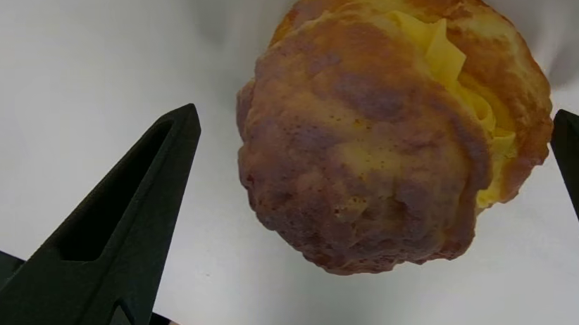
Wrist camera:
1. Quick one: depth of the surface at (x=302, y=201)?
roughly 89 millimeters
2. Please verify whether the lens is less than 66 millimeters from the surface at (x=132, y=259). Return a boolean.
false
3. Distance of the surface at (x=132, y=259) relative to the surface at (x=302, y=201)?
roughly 32 millimeters
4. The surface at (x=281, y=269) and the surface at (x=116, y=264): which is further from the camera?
the surface at (x=281, y=269)
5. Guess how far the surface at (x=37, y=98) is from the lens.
roughly 172 millimeters
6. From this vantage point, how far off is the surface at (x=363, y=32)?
roughly 80 millimeters
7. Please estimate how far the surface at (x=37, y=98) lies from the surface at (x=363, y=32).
roughly 138 millimeters
